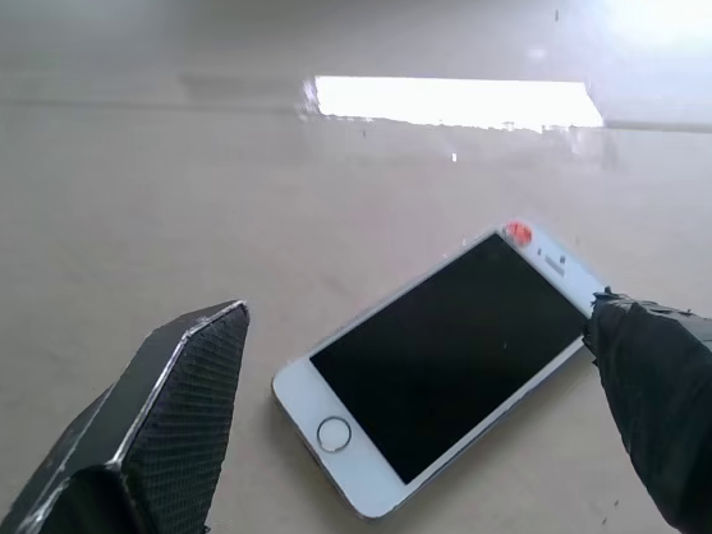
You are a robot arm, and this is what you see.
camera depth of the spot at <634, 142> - 8.2 inches.
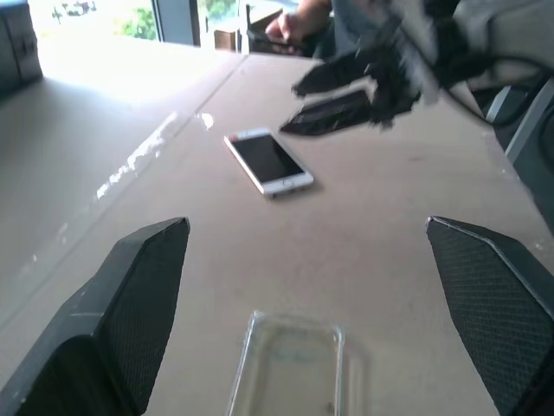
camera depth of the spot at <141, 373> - 2.6 inches.
